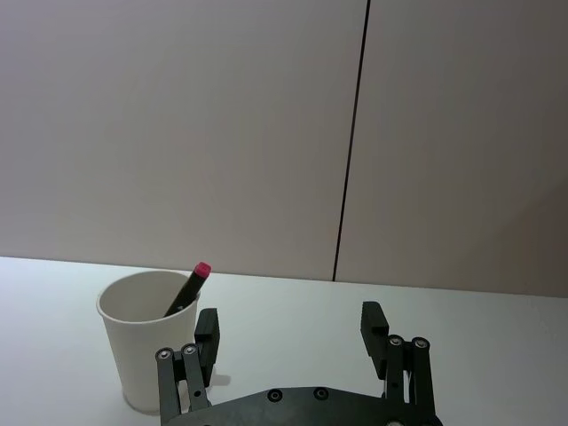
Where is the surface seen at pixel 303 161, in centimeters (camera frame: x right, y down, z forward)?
(3.1, -7.4, 50.2)

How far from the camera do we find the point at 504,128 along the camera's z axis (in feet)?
1.54

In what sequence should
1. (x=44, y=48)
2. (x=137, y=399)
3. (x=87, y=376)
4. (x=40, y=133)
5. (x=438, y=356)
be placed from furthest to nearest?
(x=40, y=133)
(x=44, y=48)
(x=438, y=356)
(x=87, y=376)
(x=137, y=399)

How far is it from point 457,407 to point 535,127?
1.216ft

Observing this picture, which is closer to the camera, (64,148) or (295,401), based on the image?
(295,401)

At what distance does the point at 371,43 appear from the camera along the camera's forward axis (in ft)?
1.44

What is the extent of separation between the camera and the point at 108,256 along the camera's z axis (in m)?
0.57

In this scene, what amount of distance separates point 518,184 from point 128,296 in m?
0.53

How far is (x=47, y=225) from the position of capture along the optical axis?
55.8 cm

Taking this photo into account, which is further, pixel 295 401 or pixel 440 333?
pixel 440 333

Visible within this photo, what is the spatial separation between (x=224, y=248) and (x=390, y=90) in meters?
0.34

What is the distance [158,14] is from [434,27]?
347 mm

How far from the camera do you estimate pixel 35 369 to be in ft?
1.20

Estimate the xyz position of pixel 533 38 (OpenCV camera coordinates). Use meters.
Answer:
(0.310, -0.215, 0.427)

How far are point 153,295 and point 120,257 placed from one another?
0.823 feet

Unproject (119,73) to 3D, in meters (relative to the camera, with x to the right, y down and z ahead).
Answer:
(-0.220, -0.190, 0.469)

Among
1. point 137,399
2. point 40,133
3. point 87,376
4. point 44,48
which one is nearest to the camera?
point 137,399

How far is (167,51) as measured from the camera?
45.6cm

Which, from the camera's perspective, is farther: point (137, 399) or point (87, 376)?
point (87, 376)

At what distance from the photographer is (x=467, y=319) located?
1.621 ft

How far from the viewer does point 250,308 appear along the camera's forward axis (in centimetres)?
49.1

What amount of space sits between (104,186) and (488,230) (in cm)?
58.7

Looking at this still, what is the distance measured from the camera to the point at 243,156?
1.651ft
